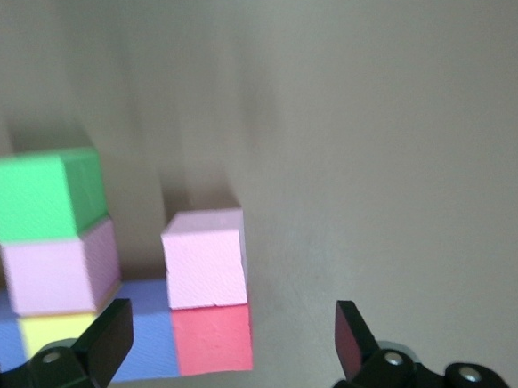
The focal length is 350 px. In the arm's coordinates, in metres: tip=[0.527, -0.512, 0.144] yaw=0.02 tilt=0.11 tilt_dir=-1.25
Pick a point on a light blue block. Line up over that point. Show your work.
Light blue block: at (150, 359)
Going straight down, the gripper lands at: (237, 255)
Gap right in the picture ≈ -0.071 m
Gap up in the picture ≈ -0.090 m
Picture right, in the arm's axes = (cos(yaw), sin(yaw)) = (cos(0.02), sin(0.02)) = (1.000, 0.020)
Picture up, in the arm's axes = (-sin(yaw), cos(yaw)) = (-0.020, 1.000)
Move = gap right × picture right + gap up × picture up = -0.071 × (1.000, 0.020) + (-0.090) × (-0.020, 1.000) = (-0.069, -0.091) m
Goal = tip + move = (0.527, -0.512) + (-0.069, -0.091) = (0.458, -0.603) m
Distance to move = √((-0.069)² + (-0.091)²) = 0.114 m
Lined up to begin with (within 0.02 m)? 0.114 ≥ 0.02, so no
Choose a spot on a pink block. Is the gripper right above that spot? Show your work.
Pink block: at (204, 241)
Going straight down, the gripper lands at: (237, 255)
Gap right in the picture ≈ -0.023 m
Gap up in the picture ≈ 0.011 m
Picture right, in the arm's axes = (cos(yaw), sin(yaw)) = (cos(0.02), sin(0.02)) = (1.000, 0.020)
Picture up, in the arm's axes = (-sin(yaw), cos(yaw)) = (-0.020, 1.000)
Move = gap right × picture right + gap up × picture up = -0.023 × (1.000, 0.020) + 0.011 × (-0.020, 1.000) = (-0.023, 0.011) m
Goal = tip + move = (0.527, -0.512) + (-0.023, 0.011) = (0.504, -0.501) m
Distance to move = √((-0.023)² + 0.011²) = 0.025 m
Lined up (within 0.02 m)? 0.025 ≥ 0.02, so no
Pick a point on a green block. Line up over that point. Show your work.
Green block: at (44, 195)
Going straight down, the gripper lands at: (237, 255)
Gap right in the picture ≈ -0.138 m
Gap up in the picture ≈ 0.043 m
Picture right, in the arm's axes = (cos(yaw), sin(yaw)) = (cos(0.02), sin(0.02)) = (1.000, 0.020)
Picture up, in the arm's axes = (-sin(yaw), cos(yaw)) = (-0.020, 1.000)
Move = gap right × picture right + gap up × picture up = -0.138 × (1.000, 0.020) + 0.043 × (-0.020, 1.000) = (-0.139, 0.040) m
Goal = tip + move = (0.527, -0.512) + (-0.139, 0.040) = (0.388, -0.472) m
Distance to move = √((-0.139)² + 0.040²) = 0.145 m
Lined up to begin with (within 0.02 m)? 0.145 ≥ 0.02, so no
